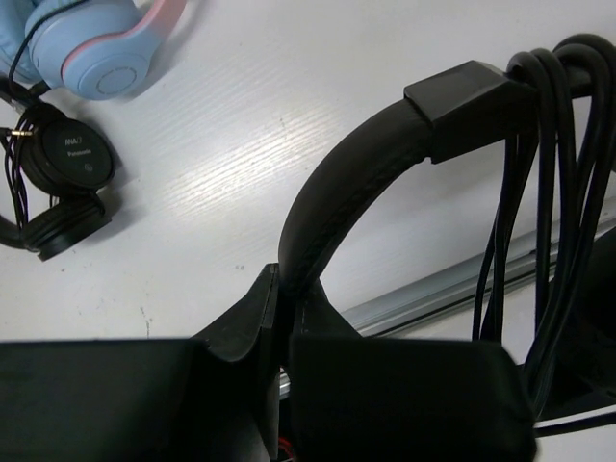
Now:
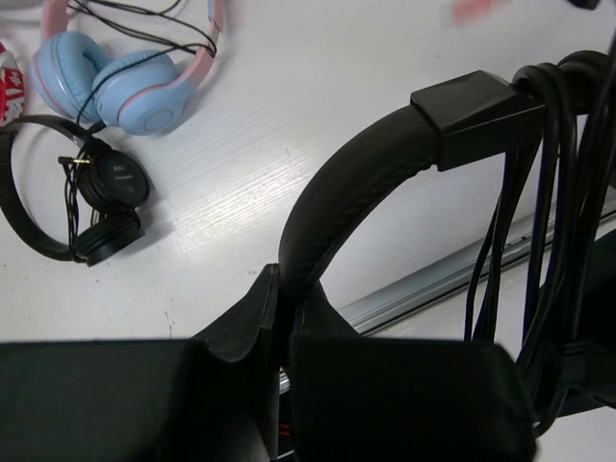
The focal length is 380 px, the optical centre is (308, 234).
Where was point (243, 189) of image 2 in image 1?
[227, 167]
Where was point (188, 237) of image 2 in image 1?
[164, 223]
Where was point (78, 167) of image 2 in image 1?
[19, 141]
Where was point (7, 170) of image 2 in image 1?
out of view
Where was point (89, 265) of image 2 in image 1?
[43, 259]
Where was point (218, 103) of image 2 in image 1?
[195, 58]
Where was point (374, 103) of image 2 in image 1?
[394, 61]
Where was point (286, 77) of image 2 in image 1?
[281, 25]
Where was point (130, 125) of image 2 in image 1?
[78, 87]
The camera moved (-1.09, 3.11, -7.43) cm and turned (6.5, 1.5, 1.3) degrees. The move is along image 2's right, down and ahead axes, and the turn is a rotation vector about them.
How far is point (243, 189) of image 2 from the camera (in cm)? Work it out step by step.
In image 1: (227, 167)
Lens distortion: small
Without the rotation = (227, 167) rotated by (-6.5, -1.5, -1.3) degrees = (217, 212)
Parallax in x = 217 − 243 = -26 px
Pixels from centre = 217 − 308 = -91 px
Depth = (focal length × move right − pixels from centre × move ahead) ÷ parallax = (380 × (-1.09) − (-91) × (-7.43)) ÷ (-26) = (-414.2 − 676.13) ÷ (-26) = -1090.33 ÷ (-26) = 41.9 cm
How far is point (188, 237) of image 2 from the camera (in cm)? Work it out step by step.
In image 1: (164, 223)
Lens distortion: small
Without the rotation = (164, 223) rotated by (-6.5, -1.5, -1.3) degrees = (152, 270)
Parallax in x = 152 − 188 = -36 px
Pixels from centre = 152 − 308 = -156 px
Depth = (focal length × move right − pixels from centre × move ahead) ÷ parallax = (380 × (-1.09) − (-156) × (-7.43)) ÷ (-36) = (-414.2 − 1159.08) ÷ (-36) = -1573.28 ÷ (-36) = 43.7 cm
